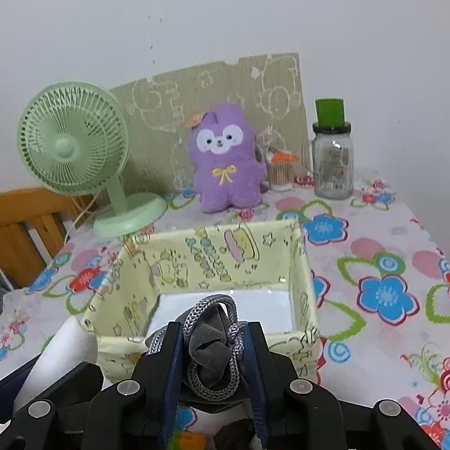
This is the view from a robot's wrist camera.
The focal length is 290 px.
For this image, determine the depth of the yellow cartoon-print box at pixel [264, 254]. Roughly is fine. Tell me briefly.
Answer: Estimated at 0.32 m.
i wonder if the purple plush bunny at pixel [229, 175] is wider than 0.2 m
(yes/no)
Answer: No.
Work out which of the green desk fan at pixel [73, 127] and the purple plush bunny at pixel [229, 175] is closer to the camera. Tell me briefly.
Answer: I'd say the green desk fan.
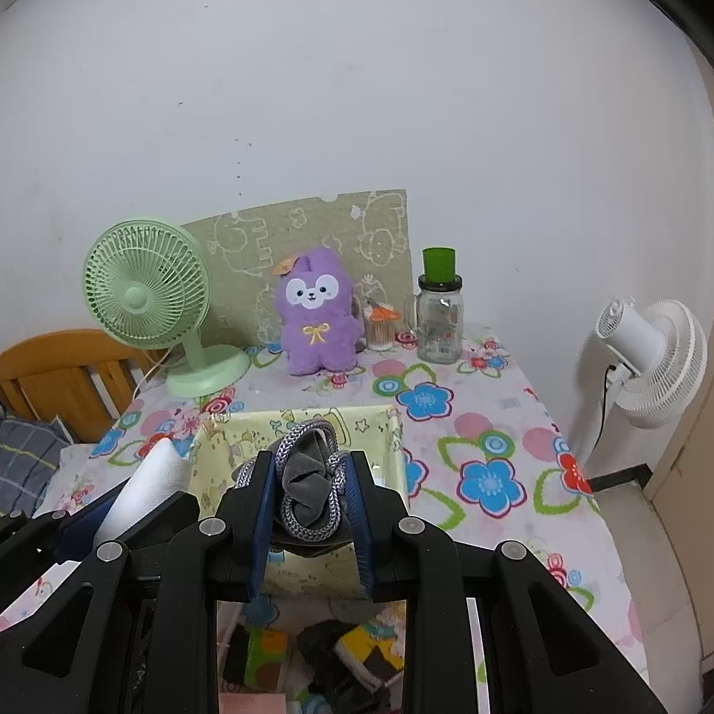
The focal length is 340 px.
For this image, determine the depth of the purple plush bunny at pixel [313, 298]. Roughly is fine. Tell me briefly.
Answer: Estimated at 0.56 m.
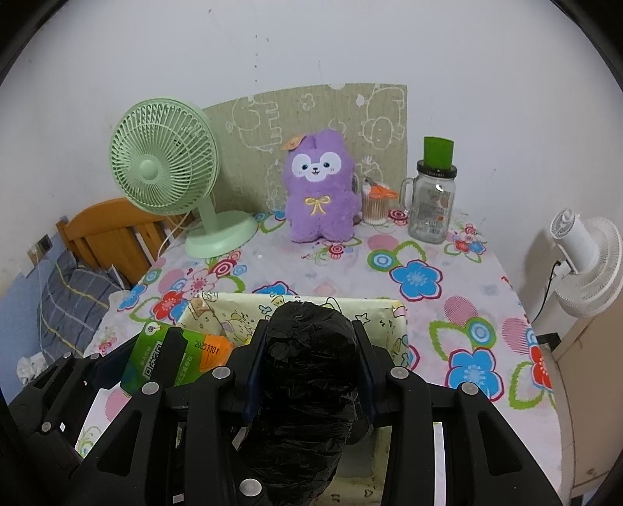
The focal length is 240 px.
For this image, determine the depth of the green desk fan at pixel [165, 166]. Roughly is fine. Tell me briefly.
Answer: Estimated at 0.29 m.
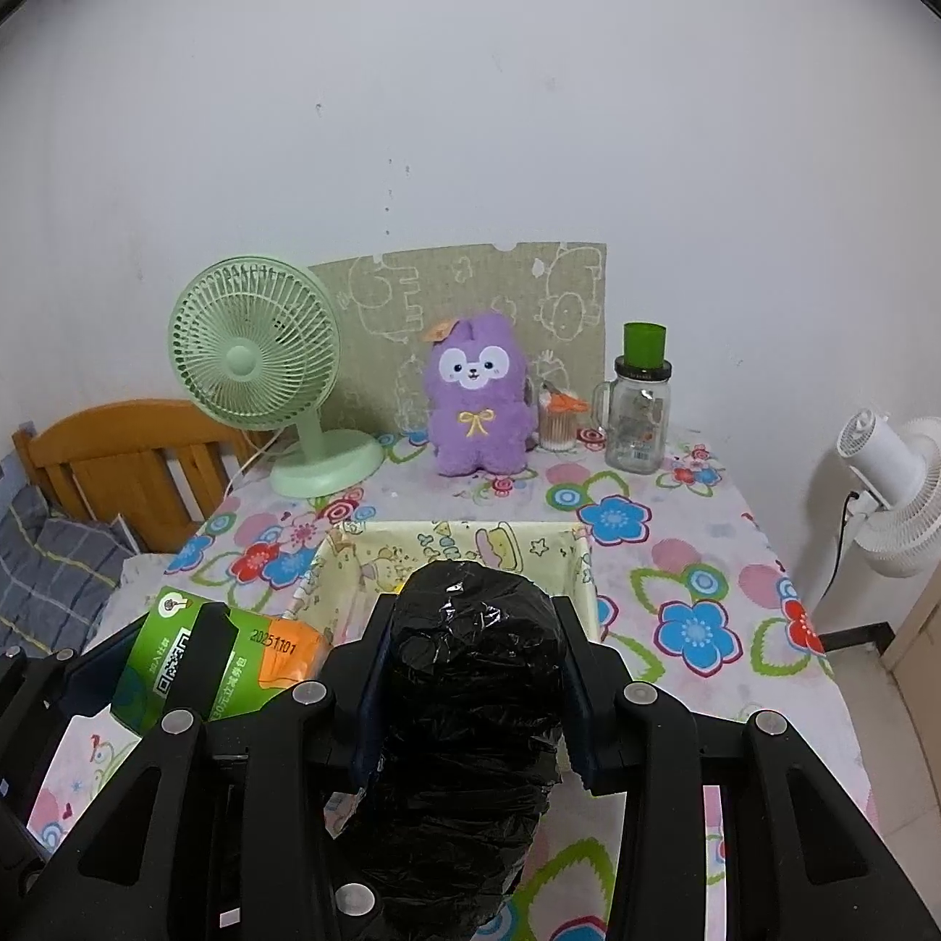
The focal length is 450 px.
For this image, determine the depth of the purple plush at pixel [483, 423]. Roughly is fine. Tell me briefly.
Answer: Estimated at 0.55 m.
